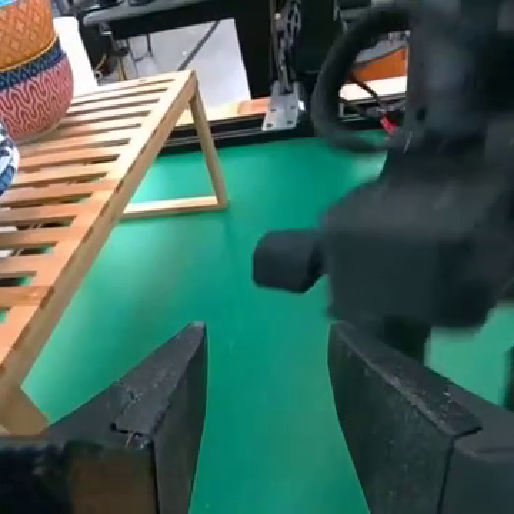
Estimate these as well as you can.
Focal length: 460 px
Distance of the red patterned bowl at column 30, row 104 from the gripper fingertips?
around 367 millimetres

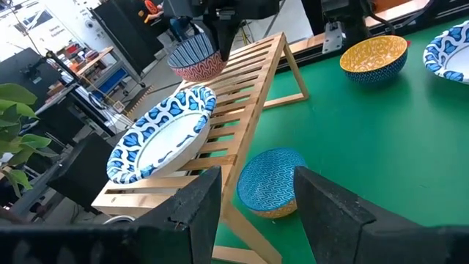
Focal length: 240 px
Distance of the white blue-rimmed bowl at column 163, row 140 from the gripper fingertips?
around 301 millimetres

